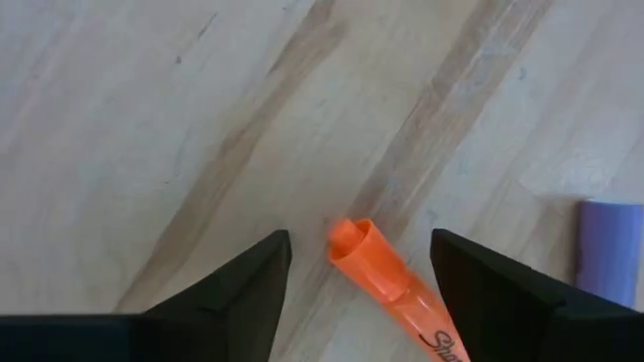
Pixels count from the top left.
(1) Operator question: how far should I jog the arm left/right and up/down to center on the purple marker near (609,250)?
Solution: Right 3.7 inches, then down 0.3 inches.
(2) In the image from the wrist camera, what shift lines the gripper up on the orange marker near (387,282)?
Solution: Right 0.4 inches, then down 0.2 inches.
(3) Find the depth of the orange marker near (387,282).
Solution: 3.9 inches.
(4) Along the gripper's axis, how far is the purple marker near (609,250) ahead of the jaws?
Solution: 0.3 inches.
